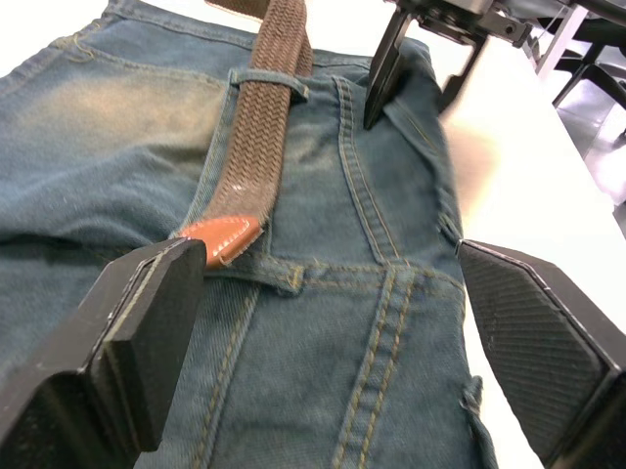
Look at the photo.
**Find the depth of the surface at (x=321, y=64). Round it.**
28 centimetres

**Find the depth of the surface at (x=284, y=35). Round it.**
28 centimetres

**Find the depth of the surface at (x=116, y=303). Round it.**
6 centimetres

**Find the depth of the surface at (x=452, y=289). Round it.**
18 centimetres

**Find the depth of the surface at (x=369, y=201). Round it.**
22 centimetres

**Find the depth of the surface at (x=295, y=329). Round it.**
17 centimetres

